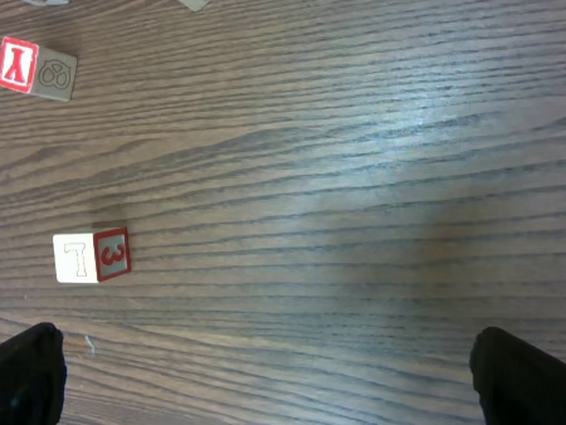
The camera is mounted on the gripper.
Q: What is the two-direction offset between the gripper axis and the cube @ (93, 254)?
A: 107 millimeters to the left, 56 millimeters down
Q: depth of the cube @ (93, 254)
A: around 234 millimeters
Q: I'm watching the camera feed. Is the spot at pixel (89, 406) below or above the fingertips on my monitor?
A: below
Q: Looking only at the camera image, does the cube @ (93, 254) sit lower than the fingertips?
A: no
